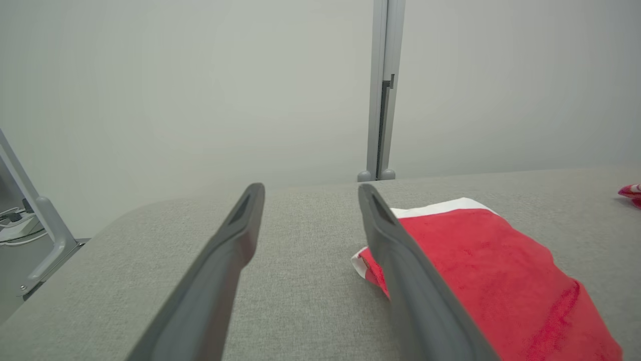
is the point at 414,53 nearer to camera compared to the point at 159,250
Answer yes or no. No.
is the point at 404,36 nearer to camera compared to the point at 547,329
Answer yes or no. No.
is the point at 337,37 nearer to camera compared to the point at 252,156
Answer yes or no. Yes.
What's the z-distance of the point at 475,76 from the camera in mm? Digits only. 596
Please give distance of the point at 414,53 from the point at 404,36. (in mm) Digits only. 48
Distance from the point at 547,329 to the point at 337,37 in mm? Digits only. 582
